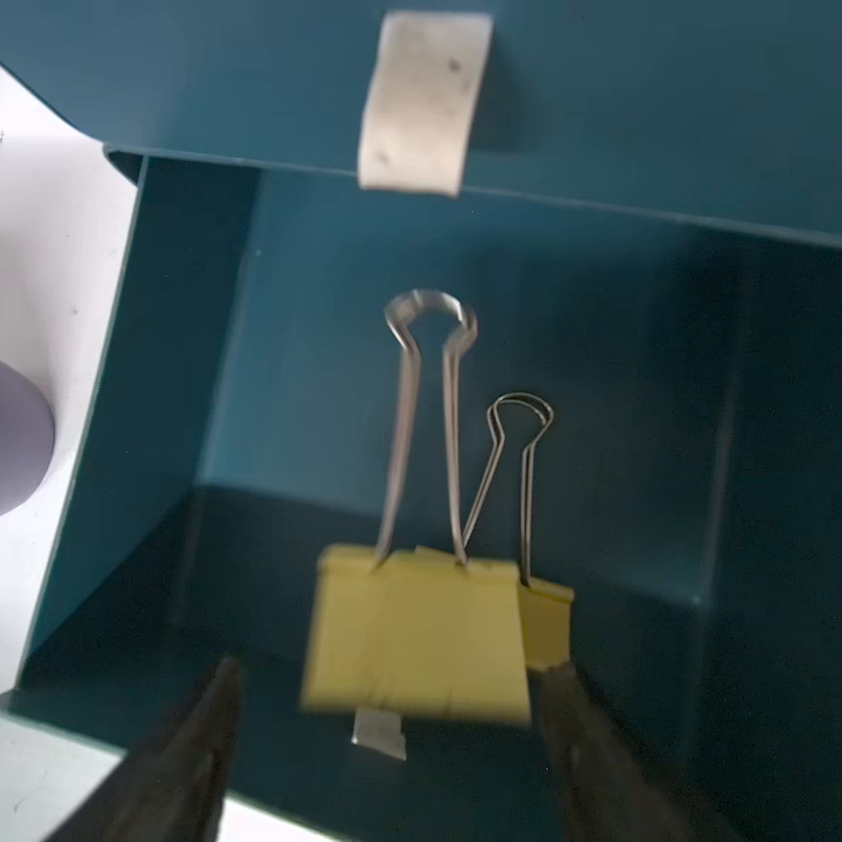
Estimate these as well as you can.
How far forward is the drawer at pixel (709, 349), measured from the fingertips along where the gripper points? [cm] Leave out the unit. 8.7
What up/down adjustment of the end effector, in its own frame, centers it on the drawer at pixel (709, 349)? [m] 0.037 up
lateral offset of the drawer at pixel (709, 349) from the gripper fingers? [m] 0.105 to the right
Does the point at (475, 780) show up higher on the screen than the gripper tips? no
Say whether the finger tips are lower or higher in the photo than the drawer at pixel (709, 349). lower
